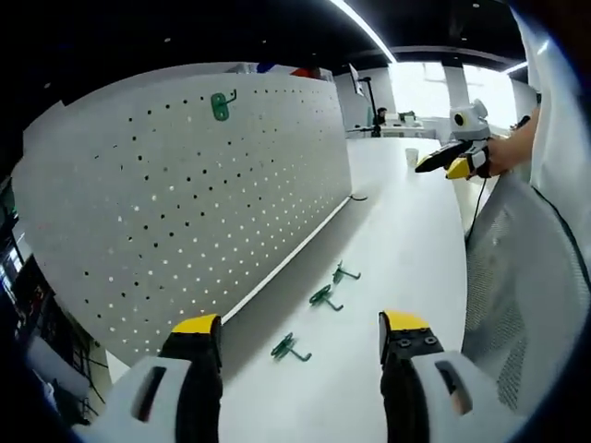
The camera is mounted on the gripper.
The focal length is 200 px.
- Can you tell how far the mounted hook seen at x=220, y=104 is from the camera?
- 22.4 centimetres
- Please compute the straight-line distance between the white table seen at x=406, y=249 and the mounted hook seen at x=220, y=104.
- 41.6 centimetres
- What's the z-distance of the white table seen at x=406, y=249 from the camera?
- 34.8 centimetres
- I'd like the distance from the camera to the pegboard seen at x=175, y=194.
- 20.4 centimetres
